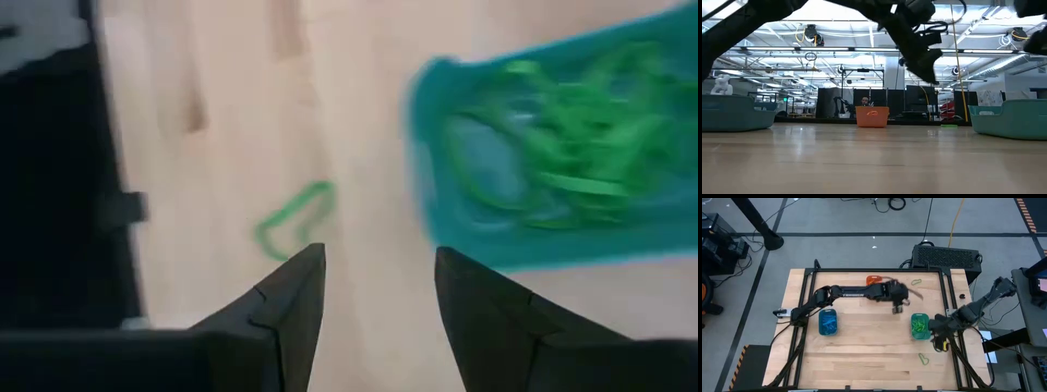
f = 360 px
### Is the teal-green basket located at (567, 185) positioned to the left or right of the gripper in this frame?
right

### What's the forward offset of the teal-green basket located at (567, 185) from the fingertips along the tool axis? Roughly is fine. Say it as you would aloud.
seven centimetres

